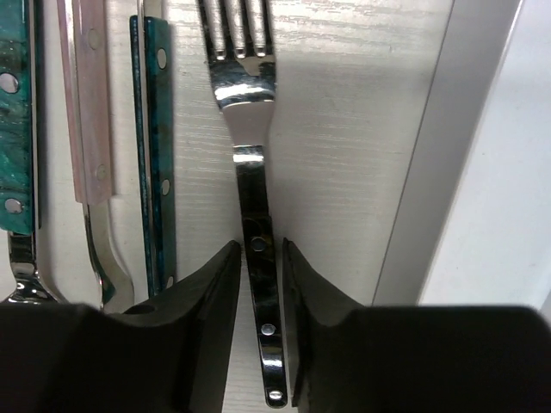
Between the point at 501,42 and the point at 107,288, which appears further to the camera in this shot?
the point at 107,288

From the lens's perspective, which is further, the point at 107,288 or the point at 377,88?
the point at 107,288

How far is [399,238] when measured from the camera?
0.462 feet

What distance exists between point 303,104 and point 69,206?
10.7 centimetres

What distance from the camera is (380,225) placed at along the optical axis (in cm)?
14.5

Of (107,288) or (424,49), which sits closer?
(424,49)

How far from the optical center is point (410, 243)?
0.436ft

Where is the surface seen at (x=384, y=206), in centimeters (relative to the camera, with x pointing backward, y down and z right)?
(-14.1, -0.2, 4.5)

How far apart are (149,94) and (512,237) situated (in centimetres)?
15.5

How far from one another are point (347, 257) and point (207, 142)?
0.078 meters

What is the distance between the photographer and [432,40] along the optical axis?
4.58 inches

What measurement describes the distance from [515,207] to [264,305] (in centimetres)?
11.3

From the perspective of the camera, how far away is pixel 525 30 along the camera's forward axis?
0.112 meters

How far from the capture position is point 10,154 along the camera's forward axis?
0.123m

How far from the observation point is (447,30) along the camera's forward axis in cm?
11.3

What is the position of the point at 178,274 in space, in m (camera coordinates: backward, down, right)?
(-0.156, 0.029, -0.045)

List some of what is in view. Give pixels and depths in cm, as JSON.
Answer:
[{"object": "desk", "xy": [344, 103], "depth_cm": 12.5}, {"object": "white tray", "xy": [448, 155], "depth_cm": 10.7}, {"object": "dark-handled fork", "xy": [245, 128], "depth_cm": 12.5}]

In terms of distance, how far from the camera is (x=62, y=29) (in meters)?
0.107
